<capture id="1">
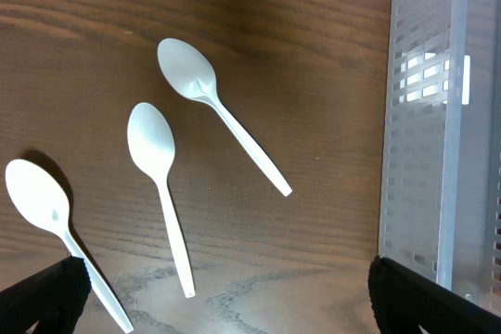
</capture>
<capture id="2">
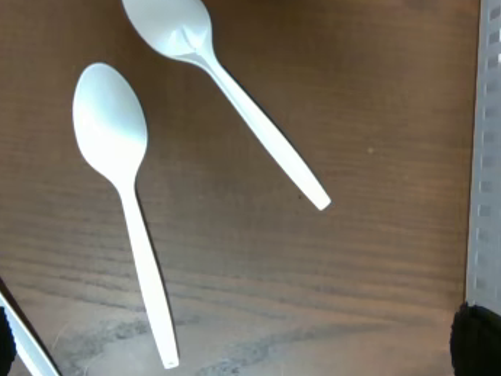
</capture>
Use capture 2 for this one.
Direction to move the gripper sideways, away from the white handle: right.
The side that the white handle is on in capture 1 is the left.
